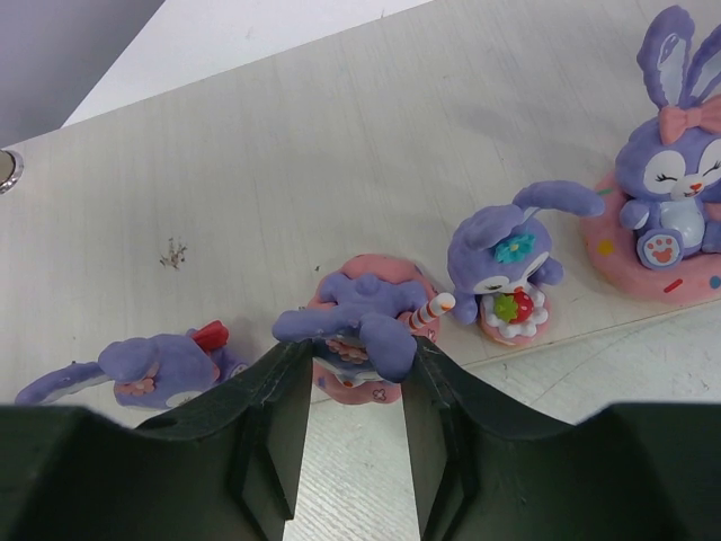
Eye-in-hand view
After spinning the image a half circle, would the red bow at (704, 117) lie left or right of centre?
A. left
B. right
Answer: A
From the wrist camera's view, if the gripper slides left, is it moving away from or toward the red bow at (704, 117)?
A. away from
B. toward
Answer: A
